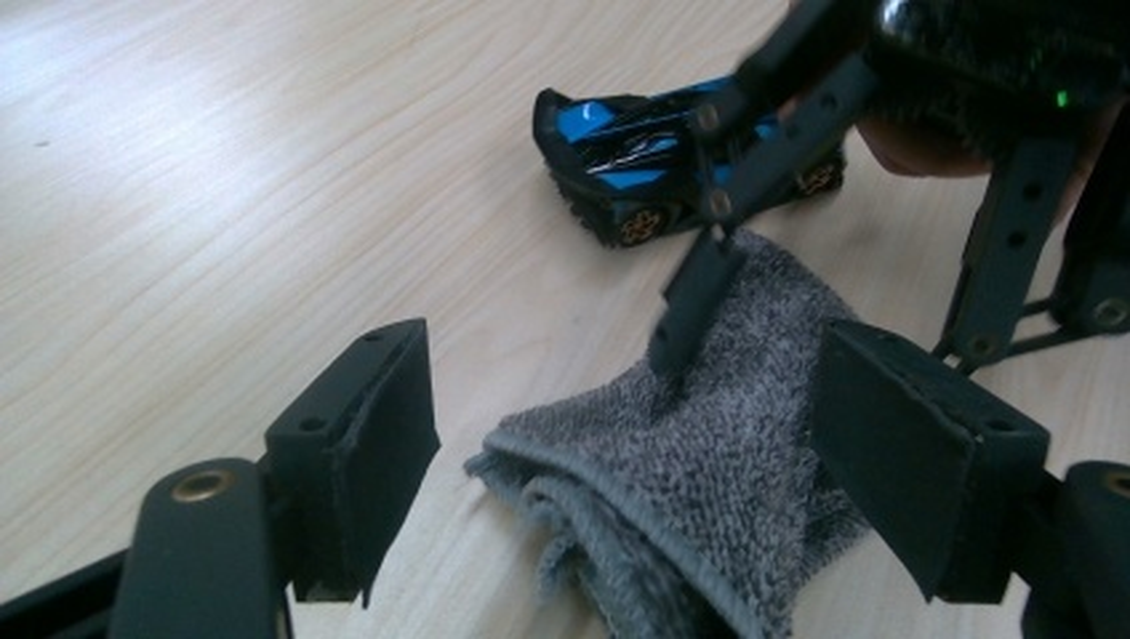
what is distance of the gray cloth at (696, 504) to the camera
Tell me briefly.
That's 0.142 metres.

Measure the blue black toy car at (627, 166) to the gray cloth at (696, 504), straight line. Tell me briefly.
I'd say 0.136 metres.

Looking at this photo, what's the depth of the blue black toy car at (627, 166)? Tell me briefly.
The camera is 0.227 metres from the blue black toy car at (627, 166).

